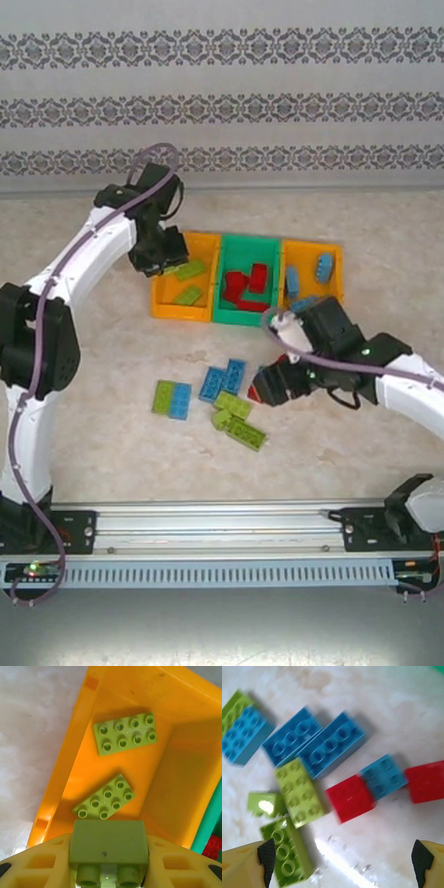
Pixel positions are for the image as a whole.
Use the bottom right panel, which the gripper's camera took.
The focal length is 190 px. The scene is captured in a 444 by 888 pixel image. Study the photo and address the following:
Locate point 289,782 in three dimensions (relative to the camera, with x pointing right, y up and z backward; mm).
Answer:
(-44, -6, -190)

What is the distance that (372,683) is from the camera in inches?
7.71

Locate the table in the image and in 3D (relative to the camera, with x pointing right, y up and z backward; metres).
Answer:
(437, 715), at (0.100, 0.059, -0.175)

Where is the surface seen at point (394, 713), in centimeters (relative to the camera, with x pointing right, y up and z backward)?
(6.2, 6.4, -18.7)

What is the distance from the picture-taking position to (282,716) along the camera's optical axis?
224 millimetres

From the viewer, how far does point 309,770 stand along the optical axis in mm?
183

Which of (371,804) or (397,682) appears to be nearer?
(371,804)

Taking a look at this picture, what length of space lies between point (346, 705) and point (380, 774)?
0.088 metres

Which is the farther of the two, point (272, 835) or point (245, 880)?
point (272, 835)

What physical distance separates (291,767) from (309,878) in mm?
119

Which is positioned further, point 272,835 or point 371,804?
point 272,835

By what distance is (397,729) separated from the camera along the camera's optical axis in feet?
0.606

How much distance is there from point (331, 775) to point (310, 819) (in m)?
0.050

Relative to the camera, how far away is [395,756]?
18.3 centimetres

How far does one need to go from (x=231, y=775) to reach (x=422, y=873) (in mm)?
233

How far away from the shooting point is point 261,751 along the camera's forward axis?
0.228 meters

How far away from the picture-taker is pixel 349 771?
19.5cm

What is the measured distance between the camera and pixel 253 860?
0.250 ft
